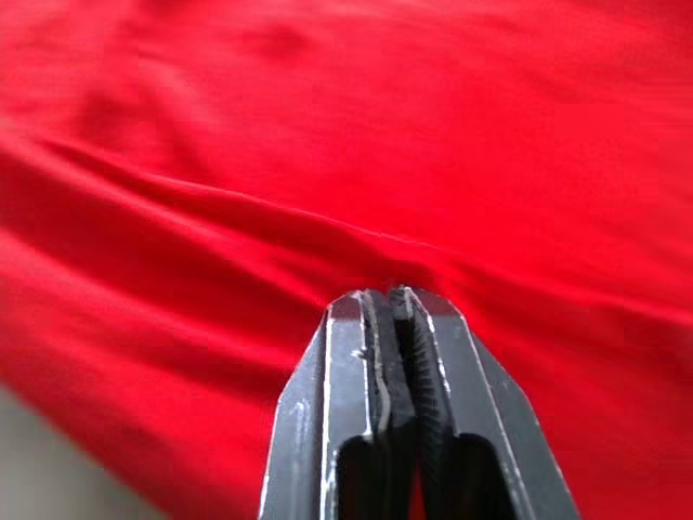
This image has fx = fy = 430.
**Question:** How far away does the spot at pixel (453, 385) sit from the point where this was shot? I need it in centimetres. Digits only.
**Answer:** 6.4

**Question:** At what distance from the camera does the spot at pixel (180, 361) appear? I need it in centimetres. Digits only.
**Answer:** 11.0

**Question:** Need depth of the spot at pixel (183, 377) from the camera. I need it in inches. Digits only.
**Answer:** 4.3

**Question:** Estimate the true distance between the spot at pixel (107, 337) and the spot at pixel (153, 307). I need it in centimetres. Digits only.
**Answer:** 1.4

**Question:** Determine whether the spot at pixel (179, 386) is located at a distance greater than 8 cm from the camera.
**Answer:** yes

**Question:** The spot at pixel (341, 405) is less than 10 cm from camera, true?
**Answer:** yes

